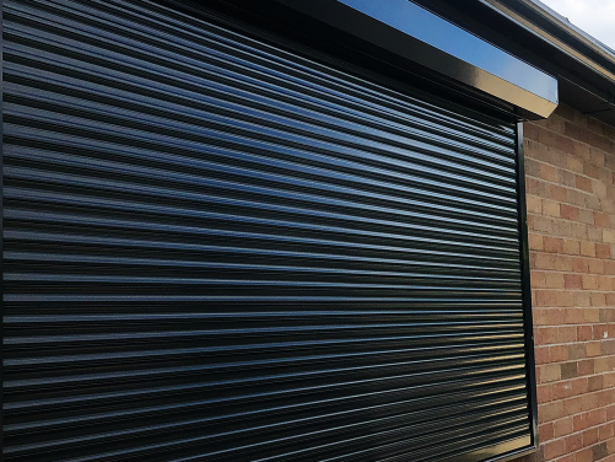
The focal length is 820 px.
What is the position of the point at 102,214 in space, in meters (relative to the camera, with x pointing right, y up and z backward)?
(-0.49, 0.04, -1.97)

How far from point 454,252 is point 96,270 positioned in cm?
193

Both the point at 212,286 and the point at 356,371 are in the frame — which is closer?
the point at 212,286

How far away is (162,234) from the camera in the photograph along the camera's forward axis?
213 centimetres

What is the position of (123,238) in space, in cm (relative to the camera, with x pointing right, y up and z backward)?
(-45, -2, -202)

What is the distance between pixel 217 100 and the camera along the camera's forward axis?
7.76 ft

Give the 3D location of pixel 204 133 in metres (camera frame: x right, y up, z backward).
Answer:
(-0.29, 0.27, -2.30)

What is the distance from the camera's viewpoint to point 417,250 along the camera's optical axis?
3.27 metres

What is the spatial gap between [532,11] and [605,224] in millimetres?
1802

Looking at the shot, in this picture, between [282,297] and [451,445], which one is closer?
[282,297]

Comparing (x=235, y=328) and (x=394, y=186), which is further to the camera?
(x=394, y=186)

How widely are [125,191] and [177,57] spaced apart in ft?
1.44

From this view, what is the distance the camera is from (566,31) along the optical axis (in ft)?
12.7

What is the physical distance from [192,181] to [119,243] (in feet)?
1.04

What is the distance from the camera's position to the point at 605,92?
14.9 ft

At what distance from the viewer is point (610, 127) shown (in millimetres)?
5200

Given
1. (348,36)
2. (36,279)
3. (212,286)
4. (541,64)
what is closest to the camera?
(36,279)

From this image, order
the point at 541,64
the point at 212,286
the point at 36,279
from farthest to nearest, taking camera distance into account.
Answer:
the point at 541,64, the point at 212,286, the point at 36,279

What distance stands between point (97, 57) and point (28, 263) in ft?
1.80

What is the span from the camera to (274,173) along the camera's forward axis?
8.34ft

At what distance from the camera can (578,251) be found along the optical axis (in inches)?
180

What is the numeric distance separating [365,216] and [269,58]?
2.31 ft

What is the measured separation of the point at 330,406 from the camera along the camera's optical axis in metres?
2.68
